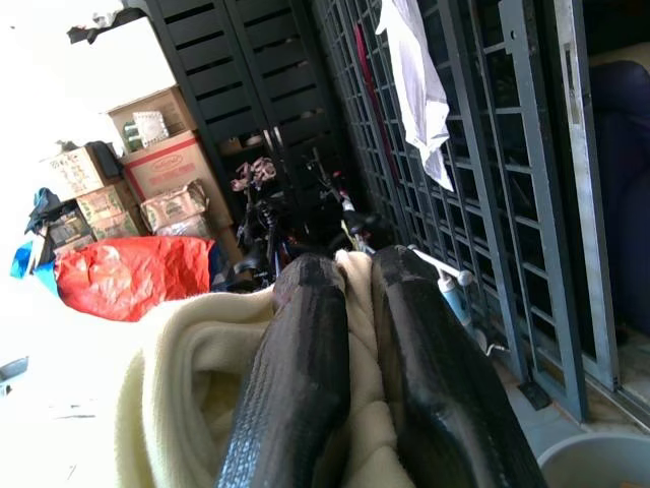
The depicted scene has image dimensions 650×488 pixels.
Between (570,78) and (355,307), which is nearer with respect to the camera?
(355,307)

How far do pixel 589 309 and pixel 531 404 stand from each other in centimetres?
32.0

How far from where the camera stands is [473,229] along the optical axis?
1.28 meters

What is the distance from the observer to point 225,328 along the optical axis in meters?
0.08

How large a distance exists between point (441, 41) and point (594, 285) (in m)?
0.71

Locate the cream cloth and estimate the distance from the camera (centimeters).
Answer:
(184, 377), 6.9 centimeters

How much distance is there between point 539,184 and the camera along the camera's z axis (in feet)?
2.96

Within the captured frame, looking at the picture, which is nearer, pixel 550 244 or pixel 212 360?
pixel 212 360

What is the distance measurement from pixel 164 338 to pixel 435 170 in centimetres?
127.3

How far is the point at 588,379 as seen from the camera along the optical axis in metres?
1.12

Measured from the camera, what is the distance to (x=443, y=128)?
1.11 m

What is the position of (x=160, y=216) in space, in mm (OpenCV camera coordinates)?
(-802, -109, 2027)

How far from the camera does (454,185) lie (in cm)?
127.8

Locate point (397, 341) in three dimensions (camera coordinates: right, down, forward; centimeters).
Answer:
(1.2, 1.7, 6.9)

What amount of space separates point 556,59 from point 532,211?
1.134 feet

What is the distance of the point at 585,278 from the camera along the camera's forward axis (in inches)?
40.97

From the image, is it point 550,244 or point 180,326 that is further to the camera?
point 550,244

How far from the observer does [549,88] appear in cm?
89.4
